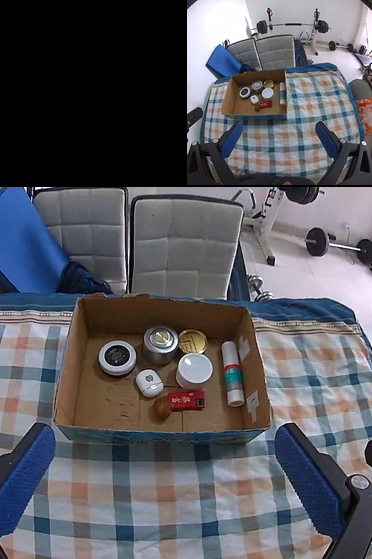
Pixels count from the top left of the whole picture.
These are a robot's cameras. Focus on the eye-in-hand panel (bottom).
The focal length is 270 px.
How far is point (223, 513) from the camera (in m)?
0.393
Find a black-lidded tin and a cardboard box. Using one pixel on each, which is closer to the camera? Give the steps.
Black-lidded tin: pixel (117, 357), depth ≈ 51.6 cm
Cardboard box: pixel (70, 381), depth ≈ 44.4 cm
Depths: 44.4 < 51.6
Closer to the camera: cardboard box
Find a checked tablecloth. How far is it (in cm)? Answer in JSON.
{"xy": [162, 508], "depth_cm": 39.4}
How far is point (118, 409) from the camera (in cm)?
48.5
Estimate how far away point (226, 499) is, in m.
0.410
